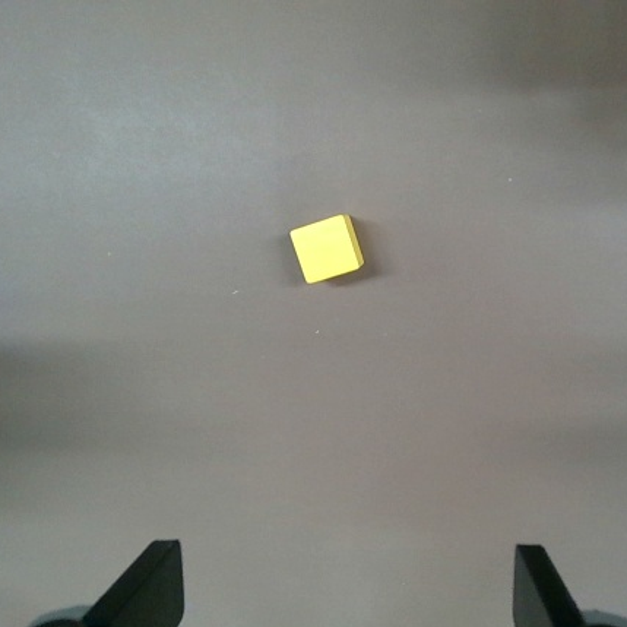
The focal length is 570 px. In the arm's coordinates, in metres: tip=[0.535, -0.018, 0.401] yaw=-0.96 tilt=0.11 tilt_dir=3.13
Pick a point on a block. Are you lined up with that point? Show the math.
Block: pixel (326, 249)
Going straight down, the gripper lands at: (401, 330)
Gap right in the picture ~ -0.063 m
Gap up in the picture ~ 0.081 m
Picture right, in the arm's axes = (cos(yaw), sin(yaw)) = (cos(-0.96), sin(-0.96)) = (0.574, -0.819)
Picture up, in the arm's axes = (-sin(yaw), cos(yaw)) = (0.819, 0.574)
Move = gap right * picture right + gap up * picture up = -0.063 * (0.574, -0.819) + 0.081 * (0.819, 0.574) = (0.030, 0.098) m
Target = tip + move = (0.535, -0.018) + (0.030, 0.098) = (0.565, 0.080) m
Length of the move = sqrt(0.030**2 + 0.098**2) = 0.102 m
Lined up (within 0.02 m)? 0.102 >= 0.02, so no
